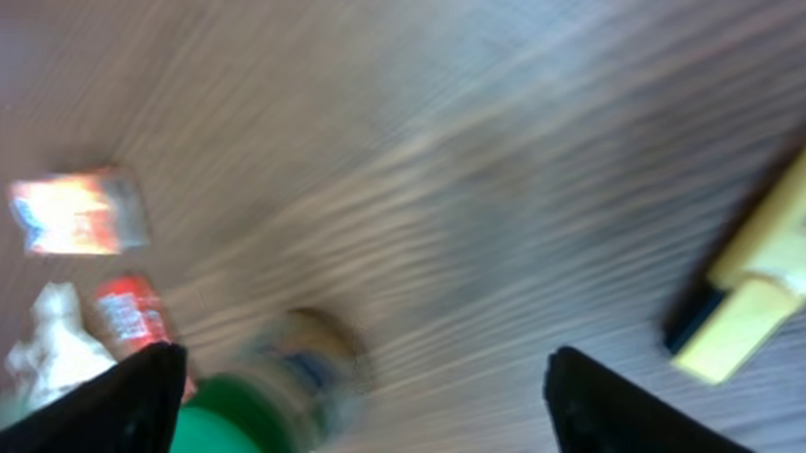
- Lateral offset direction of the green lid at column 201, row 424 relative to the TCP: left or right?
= left
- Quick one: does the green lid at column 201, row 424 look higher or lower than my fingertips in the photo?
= Lower.
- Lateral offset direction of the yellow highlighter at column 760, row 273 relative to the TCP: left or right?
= right
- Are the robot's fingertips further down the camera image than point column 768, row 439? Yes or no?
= No.
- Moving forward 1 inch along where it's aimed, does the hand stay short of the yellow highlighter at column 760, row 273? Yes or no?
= Yes.
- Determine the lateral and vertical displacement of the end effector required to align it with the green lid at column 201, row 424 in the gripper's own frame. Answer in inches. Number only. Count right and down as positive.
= -2.6, 3.3
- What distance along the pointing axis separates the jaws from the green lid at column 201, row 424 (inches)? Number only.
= 2.1
